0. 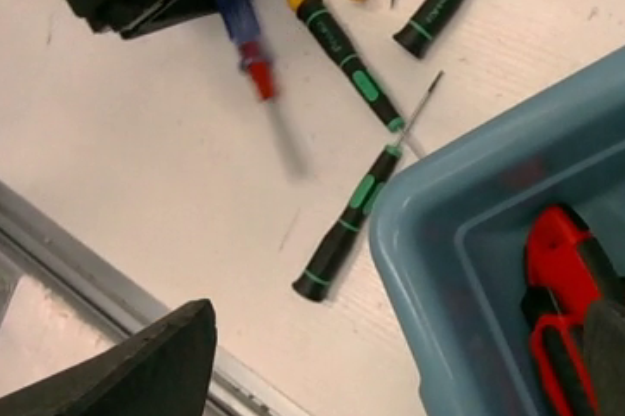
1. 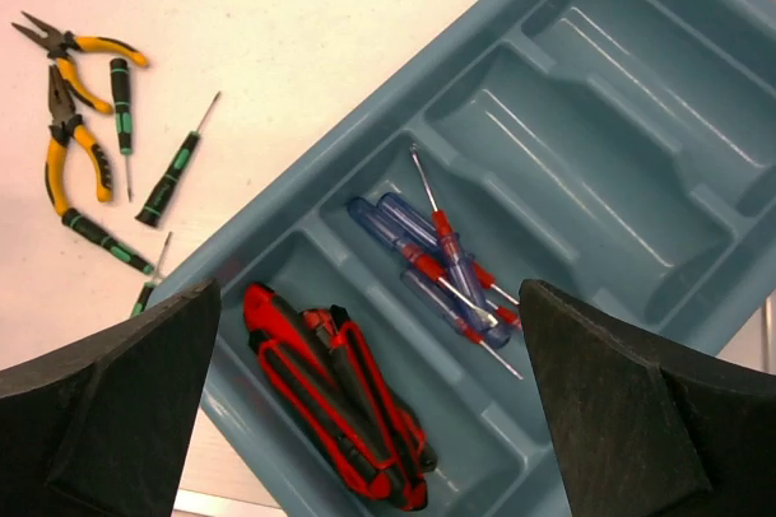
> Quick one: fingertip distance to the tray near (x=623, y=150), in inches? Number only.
13.3
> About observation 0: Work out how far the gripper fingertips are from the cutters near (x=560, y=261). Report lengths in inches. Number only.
6.5
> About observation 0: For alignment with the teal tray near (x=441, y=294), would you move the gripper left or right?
right
